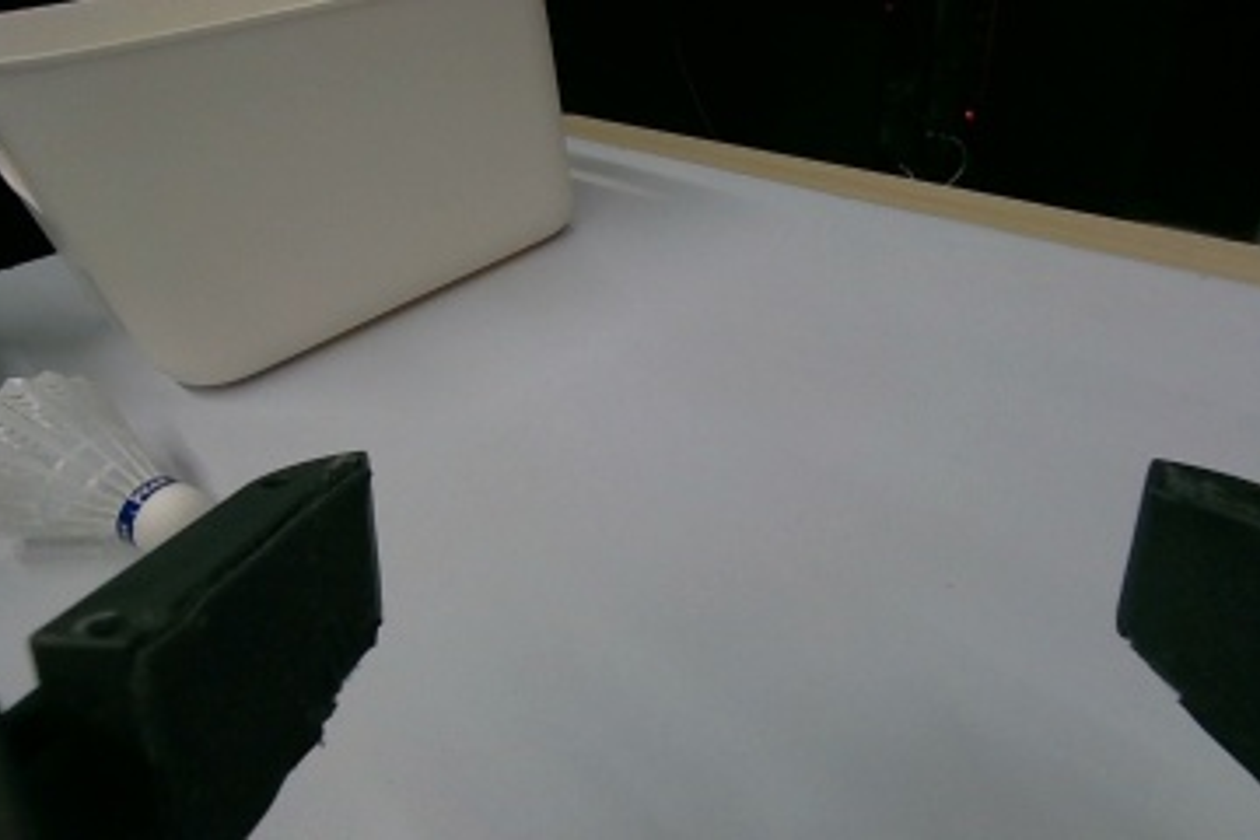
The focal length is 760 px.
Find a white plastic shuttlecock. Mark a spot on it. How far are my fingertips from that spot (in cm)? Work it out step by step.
Where the fingertips would meet: pixel (731, 464), depth ≈ 11.2 cm
White plastic shuttlecock: pixel (47, 474), depth ≈ 25.5 cm
Forward = object depth - fingertip depth = 25.5 - 11.2 = 14.3 cm
Right of the fingertips ≈ -21.9 cm
Down from the fingertips ≈ 1.2 cm
Distance = sqrt(forward^2 + right^2 + down^2) = sqrt(14.3^2 + (-21.9)^2 + 1.2^2) = 26.2 cm
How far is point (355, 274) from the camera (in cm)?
37.4
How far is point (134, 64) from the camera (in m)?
0.278
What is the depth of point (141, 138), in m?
0.289
